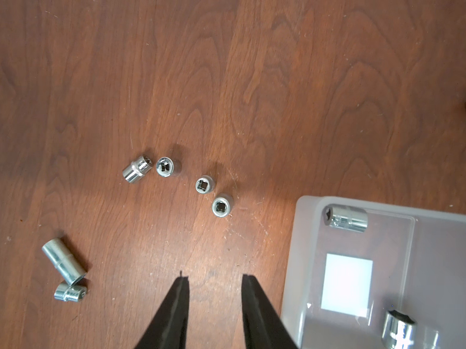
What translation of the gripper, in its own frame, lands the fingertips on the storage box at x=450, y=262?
0.187 m to the right, 0.043 m down, 0.054 m forward.
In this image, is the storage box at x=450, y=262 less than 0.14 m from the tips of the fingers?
No.
